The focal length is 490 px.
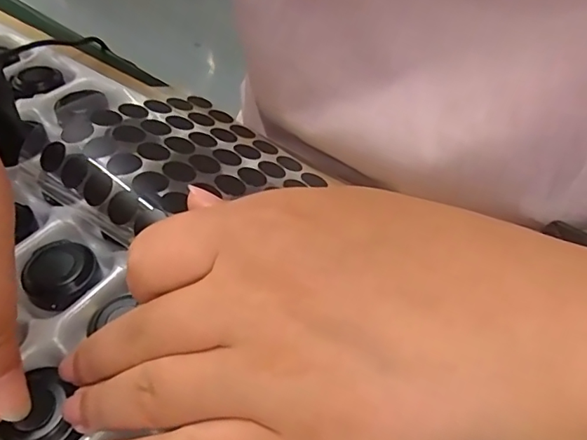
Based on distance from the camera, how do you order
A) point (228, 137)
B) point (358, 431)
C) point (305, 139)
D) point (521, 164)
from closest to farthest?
point (358, 431), point (521, 164), point (228, 137), point (305, 139)

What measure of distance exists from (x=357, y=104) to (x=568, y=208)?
0.352ft

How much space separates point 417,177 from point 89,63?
0.842 feet

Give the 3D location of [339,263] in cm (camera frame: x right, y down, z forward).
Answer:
(1.1, 1.1, 12.3)

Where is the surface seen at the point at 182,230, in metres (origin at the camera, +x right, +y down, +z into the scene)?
(-0.031, 0.003, 0.138)

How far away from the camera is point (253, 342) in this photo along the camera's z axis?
0.122 meters

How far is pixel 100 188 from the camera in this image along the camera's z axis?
24.6cm

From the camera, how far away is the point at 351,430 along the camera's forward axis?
0.379 ft

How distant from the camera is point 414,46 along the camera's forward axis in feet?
0.726

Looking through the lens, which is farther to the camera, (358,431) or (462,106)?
(462,106)

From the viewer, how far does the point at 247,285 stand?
0.125 m

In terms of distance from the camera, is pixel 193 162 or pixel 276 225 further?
pixel 193 162

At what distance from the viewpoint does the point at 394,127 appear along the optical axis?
0.238 metres

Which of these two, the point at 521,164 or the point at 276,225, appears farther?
the point at 521,164

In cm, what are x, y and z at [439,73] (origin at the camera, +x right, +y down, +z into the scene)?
(6.4, -6.4, 21.8)

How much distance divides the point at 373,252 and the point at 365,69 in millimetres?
138

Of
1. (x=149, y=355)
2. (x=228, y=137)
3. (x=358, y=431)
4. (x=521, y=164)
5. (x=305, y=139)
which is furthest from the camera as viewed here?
(x=305, y=139)

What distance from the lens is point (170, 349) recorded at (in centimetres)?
13.2

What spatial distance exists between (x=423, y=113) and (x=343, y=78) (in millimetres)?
44

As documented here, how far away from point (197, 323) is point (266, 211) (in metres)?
0.035

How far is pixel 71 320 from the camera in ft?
0.627

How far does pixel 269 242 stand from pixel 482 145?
127mm

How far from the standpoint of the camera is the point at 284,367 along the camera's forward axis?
0.118 metres
